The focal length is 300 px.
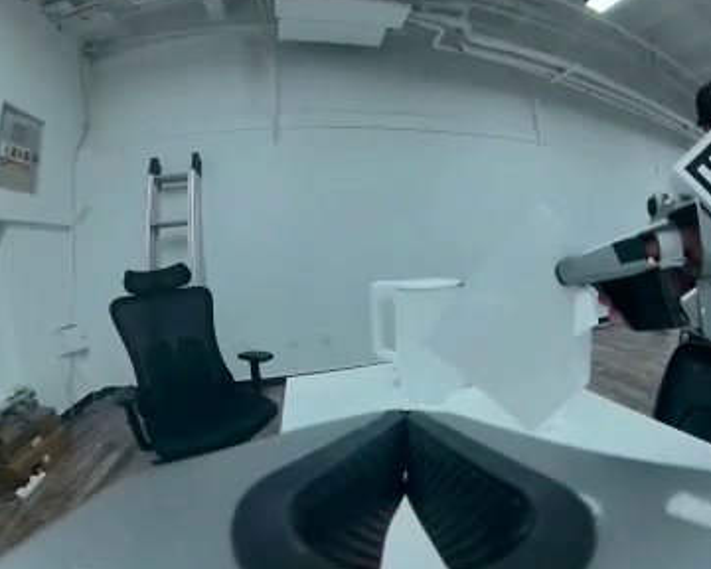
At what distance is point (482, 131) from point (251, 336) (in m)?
2.585

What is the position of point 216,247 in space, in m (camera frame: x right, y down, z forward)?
(-1.038, -0.262, 2.155)

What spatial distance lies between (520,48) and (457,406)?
2611 millimetres

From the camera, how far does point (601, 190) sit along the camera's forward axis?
249.7cm

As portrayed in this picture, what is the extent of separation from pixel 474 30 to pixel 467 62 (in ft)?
1.223

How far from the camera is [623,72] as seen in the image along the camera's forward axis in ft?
6.855

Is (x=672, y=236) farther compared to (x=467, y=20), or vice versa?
(x=467, y=20)

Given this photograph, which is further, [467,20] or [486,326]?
[467,20]

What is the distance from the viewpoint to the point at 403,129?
86.79 inches

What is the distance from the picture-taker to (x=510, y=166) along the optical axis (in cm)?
234.3

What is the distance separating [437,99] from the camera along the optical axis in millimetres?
2201

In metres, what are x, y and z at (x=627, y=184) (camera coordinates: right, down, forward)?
(3.177, -1.177, 2.538)

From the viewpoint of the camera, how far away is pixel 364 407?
22.76 inches

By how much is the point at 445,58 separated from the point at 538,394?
2.917 meters

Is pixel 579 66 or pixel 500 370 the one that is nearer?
pixel 500 370

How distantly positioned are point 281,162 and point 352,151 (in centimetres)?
54.6

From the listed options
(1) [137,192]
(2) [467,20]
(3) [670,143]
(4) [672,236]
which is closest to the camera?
(4) [672,236]

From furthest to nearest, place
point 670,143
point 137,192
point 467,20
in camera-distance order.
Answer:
point 670,143
point 137,192
point 467,20

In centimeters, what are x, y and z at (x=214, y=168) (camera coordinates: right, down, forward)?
(-107.0, -84.3, 207.9)

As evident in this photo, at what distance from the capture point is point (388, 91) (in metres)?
2.148

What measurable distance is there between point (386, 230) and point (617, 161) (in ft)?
9.643

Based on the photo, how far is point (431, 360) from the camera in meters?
0.562

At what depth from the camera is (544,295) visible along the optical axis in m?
0.226
